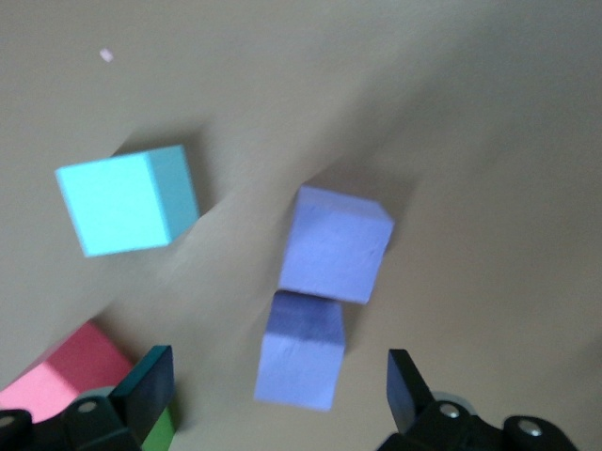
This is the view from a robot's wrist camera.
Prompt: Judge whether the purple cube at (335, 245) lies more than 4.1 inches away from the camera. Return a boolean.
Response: true

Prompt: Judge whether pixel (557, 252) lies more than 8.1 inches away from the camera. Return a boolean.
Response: true

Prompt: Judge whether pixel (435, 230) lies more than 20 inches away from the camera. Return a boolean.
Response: false

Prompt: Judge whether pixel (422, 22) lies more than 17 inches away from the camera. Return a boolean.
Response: false

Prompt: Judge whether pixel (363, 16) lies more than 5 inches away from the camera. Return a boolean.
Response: true

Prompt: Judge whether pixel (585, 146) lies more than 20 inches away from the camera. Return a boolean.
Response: false

